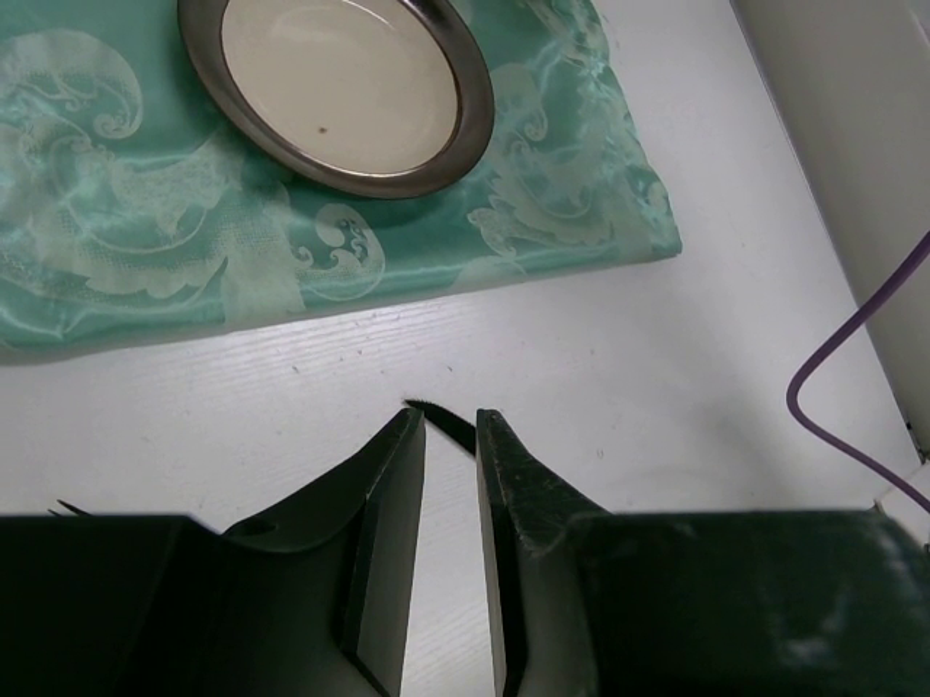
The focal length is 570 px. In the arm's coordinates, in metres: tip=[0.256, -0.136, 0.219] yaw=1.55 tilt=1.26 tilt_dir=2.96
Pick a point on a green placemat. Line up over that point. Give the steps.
Green placemat: at (147, 221)
Spot straight below the gripper: (292, 491)
Gap right in the picture: about -0.098 m
Gap up in the picture: about 0.146 m
Picture right, in the arm's axes = (cos(yaw), sin(yaw)) = (cos(1.55), sin(1.55)) = (0.021, 1.000)
Picture up, in the arm's axes = (-sin(yaw), cos(yaw)) = (-1.000, 0.021)
Move = gap right * picture right + gap up * picture up = -0.098 * (0.021, 1.000) + 0.146 * (-1.000, 0.021) = (-0.148, -0.095) m
Goal = tip + move = (0.256, -0.136) + (-0.148, -0.095) = (0.108, -0.231) m
Distance to move = sqrt((-0.148)^2 + (-0.095)^2) = 0.176 m
Lined up to begin with (within 0.02 m)? 0.176 >= 0.02, so no
